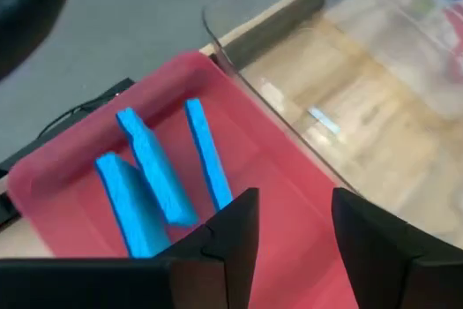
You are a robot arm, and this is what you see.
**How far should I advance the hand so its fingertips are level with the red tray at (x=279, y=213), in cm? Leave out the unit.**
14.7

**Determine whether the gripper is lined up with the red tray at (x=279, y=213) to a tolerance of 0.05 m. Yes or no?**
No.

